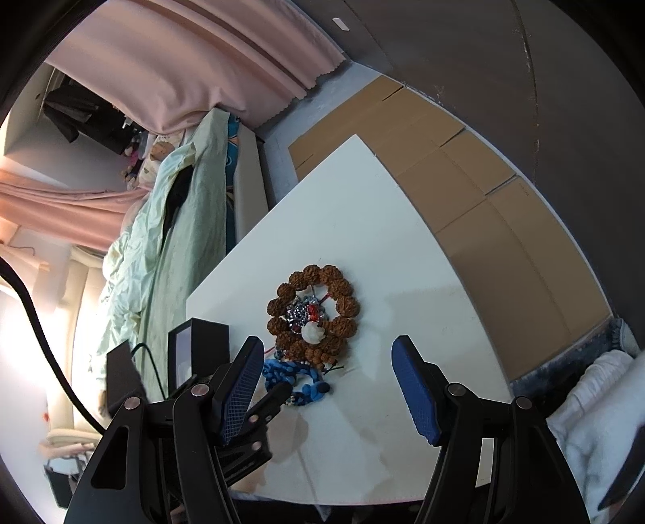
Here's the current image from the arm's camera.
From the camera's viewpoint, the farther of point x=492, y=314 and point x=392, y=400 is point x=492, y=314.
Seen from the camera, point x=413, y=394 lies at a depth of eight centimetres.
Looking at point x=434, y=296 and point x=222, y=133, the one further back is point x=222, y=133.
